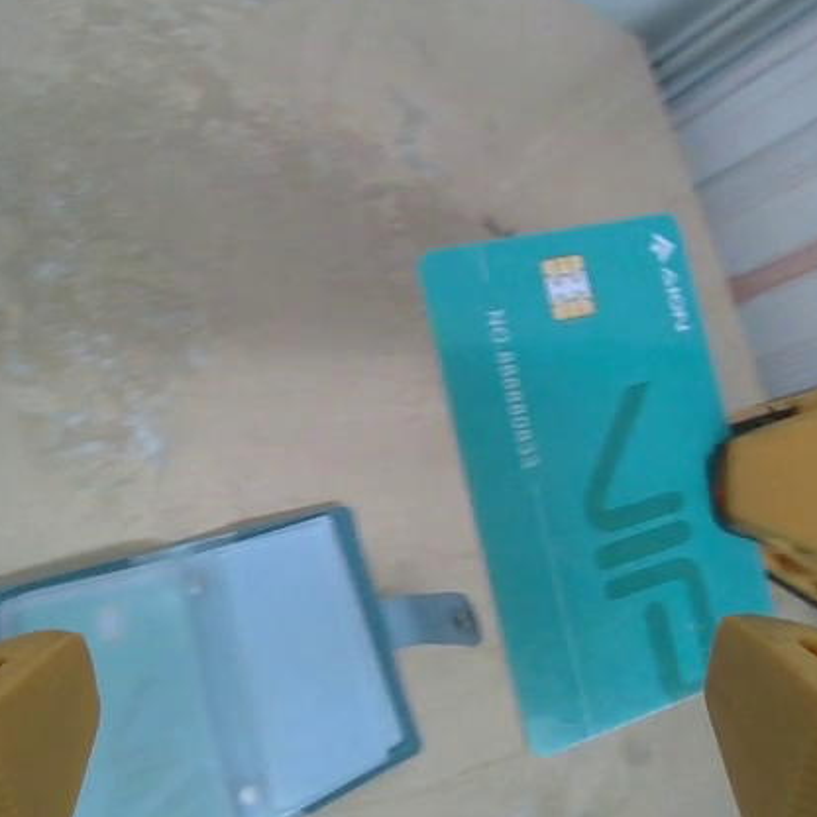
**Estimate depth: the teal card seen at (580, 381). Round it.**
14 cm

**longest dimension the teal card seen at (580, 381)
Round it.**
9 cm

